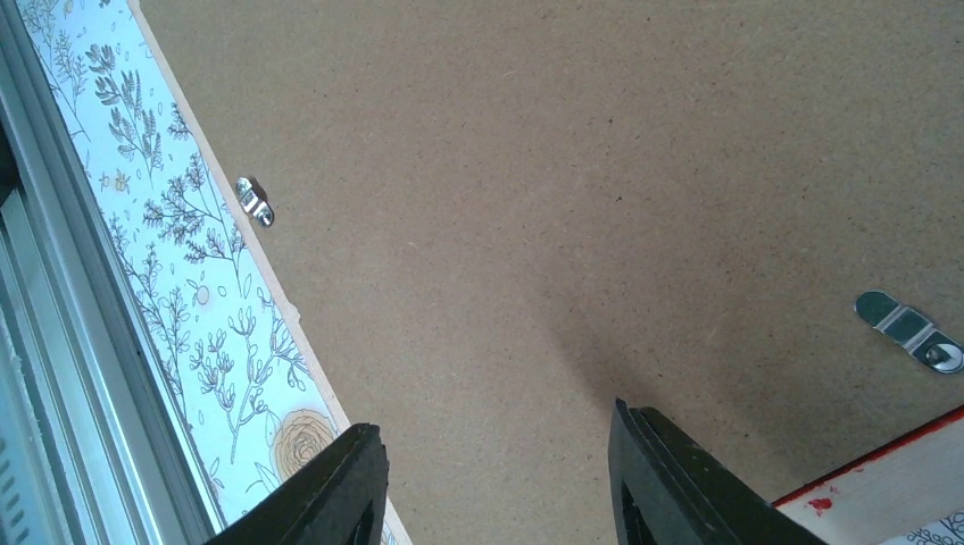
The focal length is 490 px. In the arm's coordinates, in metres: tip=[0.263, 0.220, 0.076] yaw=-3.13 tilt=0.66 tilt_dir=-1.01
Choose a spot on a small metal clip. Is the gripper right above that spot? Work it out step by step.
Small metal clip: pixel (895, 318)
Going straight down, the gripper lands at: (560, 411)
Offset right in the picture ≈ 0.079 m
Offset up in the picture ≈ 0.025 m
Picture right, in the arm's axes = (cos(yaw), sin(yaw)) = (cos(-3.13), sin(-3.13)) = (-1.000, -0.012)
Picture up, in the arm's axes = (-sin(yaw), cos(yaw)) = (0.012, -1.000)
Move = offset right × picture right + offset up × picture up = 0.079 × (-1.000, -0.012) + 0.025 × (0.012, -1.000) = (-0.079, -0.026) m
Target = tip + move = (0.263, 0.220) + (-0.079, -0.026) = (0.184, 0.194) m
Length of the move = √((-0.079)² + (-0.026)²) = 0.083 m
Lined up (within 0.02 m)? 0.083 ≥ 0.02, so no
